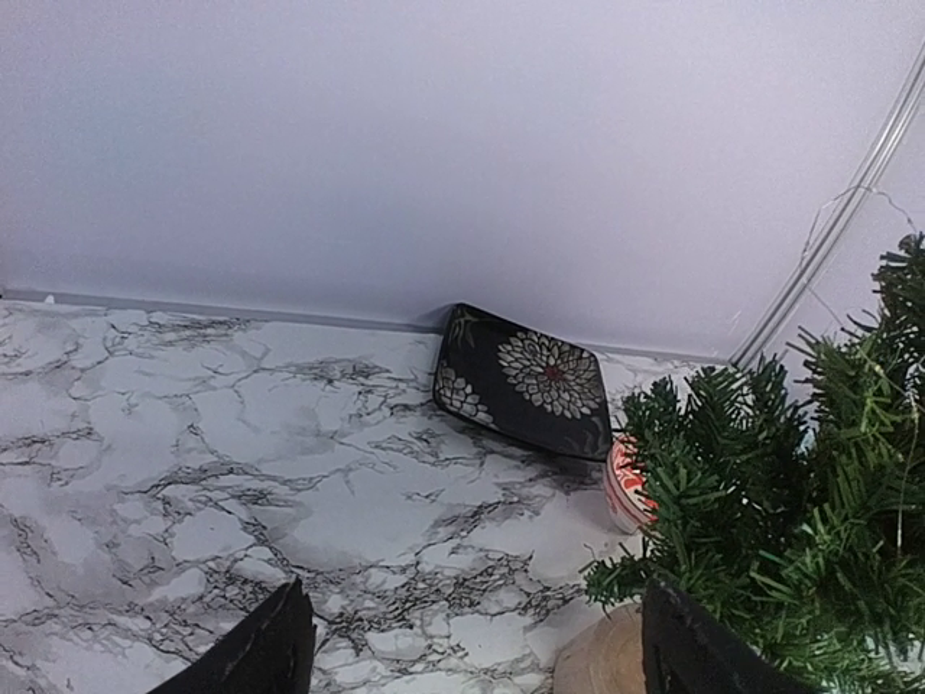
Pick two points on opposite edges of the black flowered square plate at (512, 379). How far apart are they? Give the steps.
True size ≈ 19.7 cm
Edges: (440, 352), (609, 416)
Size in the image = √((609 − 440)² + (416 − 352)²) = 181 px
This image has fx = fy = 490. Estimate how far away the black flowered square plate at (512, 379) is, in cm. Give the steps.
Depth = focal length × true size / size in the image = 490 × 19.7 / 181 = 53.3 cm
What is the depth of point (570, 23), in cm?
39.3
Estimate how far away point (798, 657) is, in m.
0.176
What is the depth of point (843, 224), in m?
0.686
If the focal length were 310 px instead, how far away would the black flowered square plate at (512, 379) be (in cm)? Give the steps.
Depth = focal length × true size / size in the image = 310 × 19.7 / 181 = 33.7 cm
